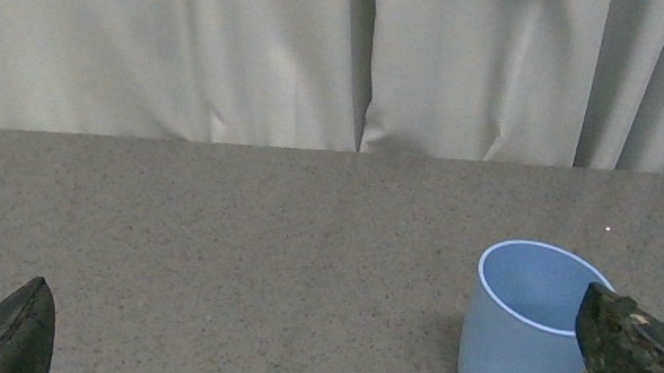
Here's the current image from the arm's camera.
### I need to know whether the blue cup at (523, 334) is less than 0.6 m from the hand's fingertips. Reply YES or NO.
YES

